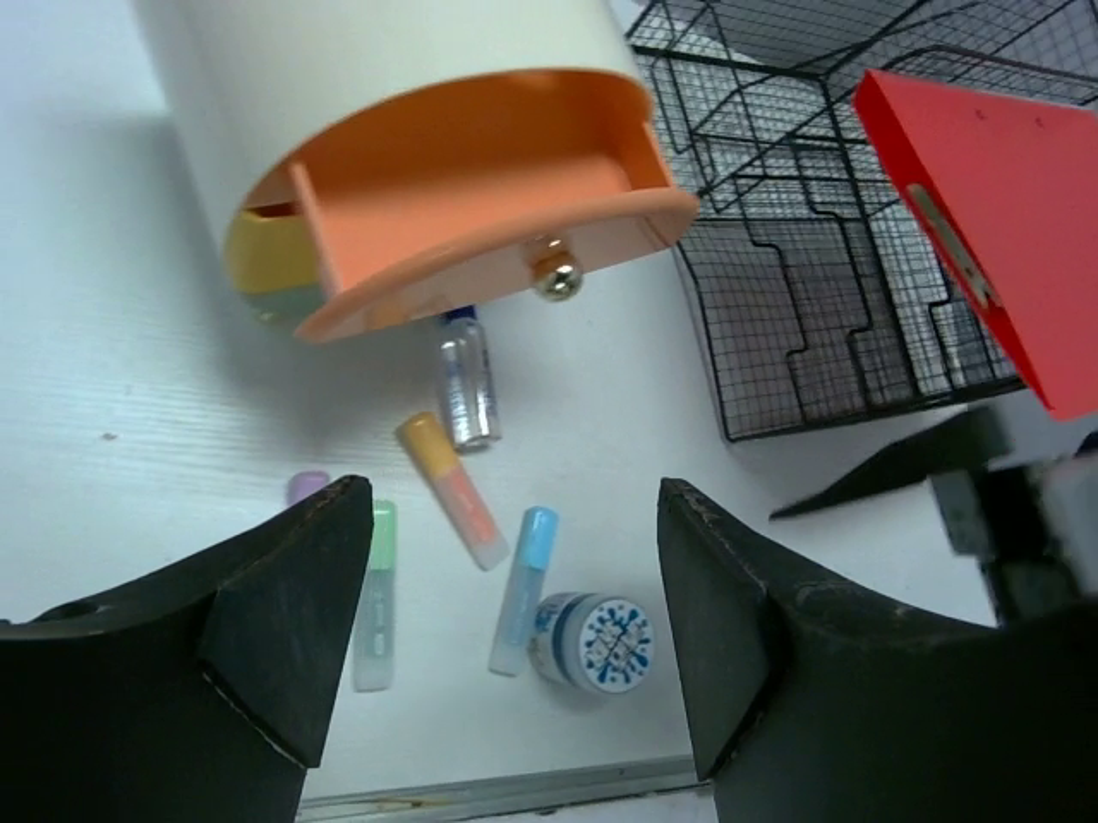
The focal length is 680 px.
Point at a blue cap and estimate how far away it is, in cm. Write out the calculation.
Location: (539, 522)
Edge pixels: (531, 566), (544, 507)
Apparent size = √((544 − 531)² + (566 − 507)²) = 60 px
True size ≈ 4.3 cm
Depth = focal length × true size / apparent size = 680 × 4.3 / 60 = 48.7 cm
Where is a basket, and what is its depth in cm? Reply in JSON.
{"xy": [832, 318], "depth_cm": 70.0}
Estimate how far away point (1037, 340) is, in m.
0.376
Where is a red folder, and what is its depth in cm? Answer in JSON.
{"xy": [992, 170], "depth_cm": 43.2}
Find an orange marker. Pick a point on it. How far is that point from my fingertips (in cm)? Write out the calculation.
Where the fingertips would meet: at (511, 494), depth ≈ 14.9 cm
Orange marker: at (421, 432), depth ≈ 46.3 cm
Ahead = object depth − fingertip depth = 46.3 − 14.9 = 31.4 cm
Right of the fingertips ≈ -7.3 cm
Down from the fingertips ≈ -0.7 cm
Distance = √(ahead² + right² + down²) = √(31.4² + (-7.3)² + (-0.7)²) = 32.2 cm
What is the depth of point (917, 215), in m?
0.411
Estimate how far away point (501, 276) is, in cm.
29.1
